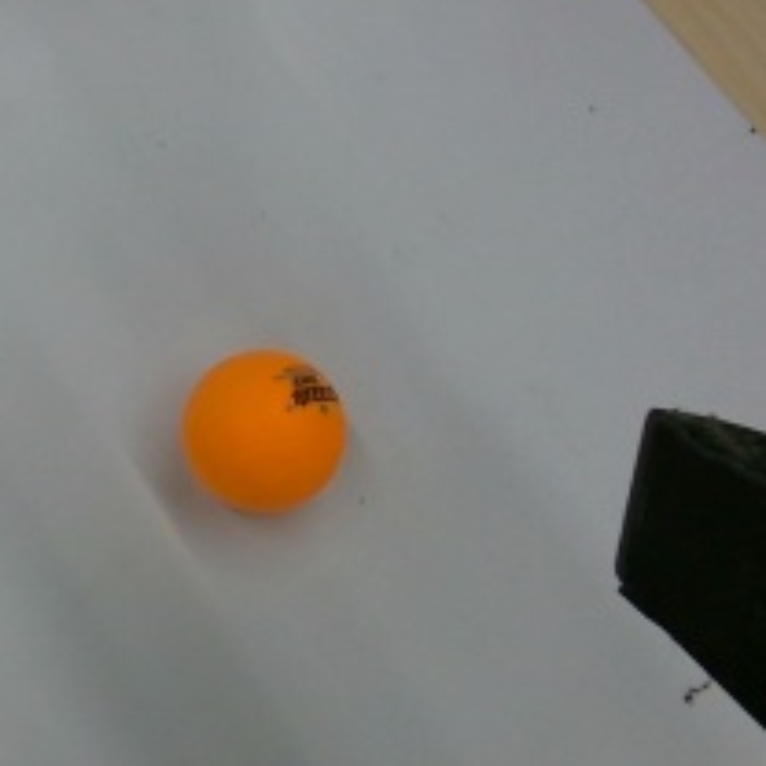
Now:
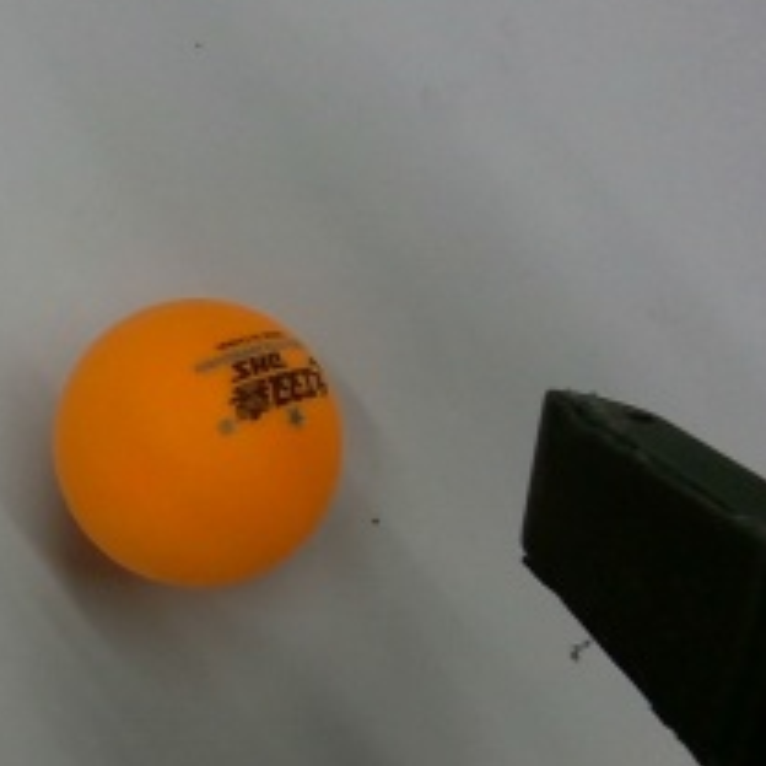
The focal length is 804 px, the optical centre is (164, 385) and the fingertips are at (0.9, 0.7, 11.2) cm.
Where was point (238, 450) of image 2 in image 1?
[293, 421]
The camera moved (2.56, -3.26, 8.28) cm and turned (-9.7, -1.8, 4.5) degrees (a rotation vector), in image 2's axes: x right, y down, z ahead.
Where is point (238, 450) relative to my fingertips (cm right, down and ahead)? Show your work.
Match in image 1: (293, 421)
Lens distortion: small
With the camera's turn undone = (293, 421) rotated by (9.7, 1.8, -4.5) degrees = (317, 273)
Shift in y = 273 − 450 = -177 px
Pixels from centre = 273 − 385 = -112 px
Depth = (focal length × move down − pixels from centre × move ahead) ÷ shift = (804 × (-3.26) − (-112) × 8.28) ÷ (-177) = (-2621.04 − (-927.36)) ÷ (-177) = -1693.68 ÷ (-177) = 9.6 cm
Right of the camera = (x − centre x) × depth ÷ focal length = (238 − 164) × 9.6 ÷ 804 = 0.9 cm
Down from the camera = (y − centre y) × depth ÷ focal length = (450 − 385) × 9.6 ÷ 804 = 0.8 cm
Offset = (right, down, depth) − fingertips = (0.9, 0.8, 9.6) − (0.9, 0.7, 11.2) = (0.0, 0.1, -1.6) cm
Between the fingers? yes
